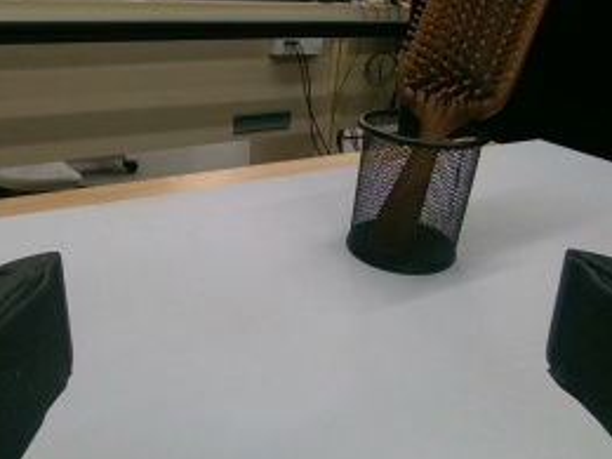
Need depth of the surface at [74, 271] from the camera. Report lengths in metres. 0.338 m.
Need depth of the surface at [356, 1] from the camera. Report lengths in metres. 1.852 m.
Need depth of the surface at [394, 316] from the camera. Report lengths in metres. 0.325 m.
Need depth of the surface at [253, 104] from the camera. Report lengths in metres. 1.631 m.
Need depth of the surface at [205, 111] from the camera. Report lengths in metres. 1.557 m.
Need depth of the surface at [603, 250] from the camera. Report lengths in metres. 0.437 m.
